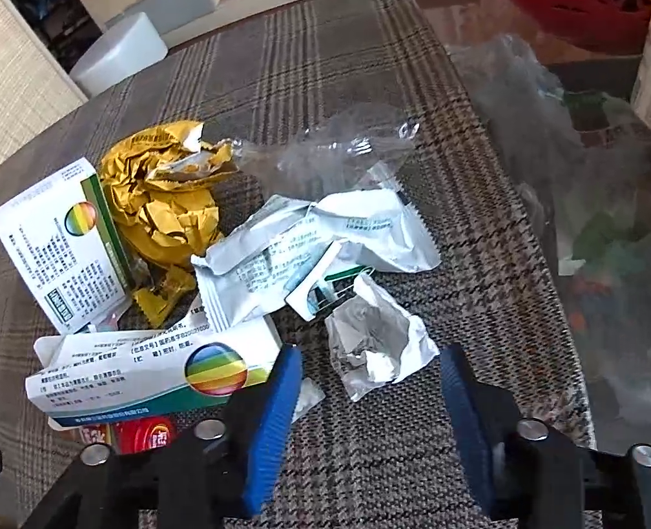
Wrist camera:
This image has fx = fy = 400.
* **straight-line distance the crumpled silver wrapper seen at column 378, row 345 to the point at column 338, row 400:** 0.039 m
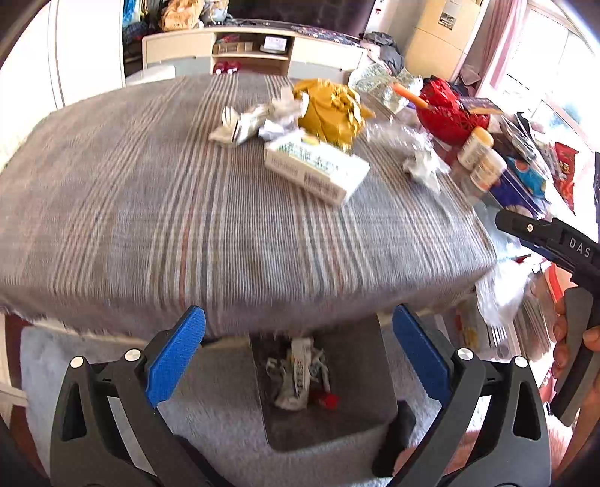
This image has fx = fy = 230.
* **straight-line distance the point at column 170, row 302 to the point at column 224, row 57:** 1.672 m
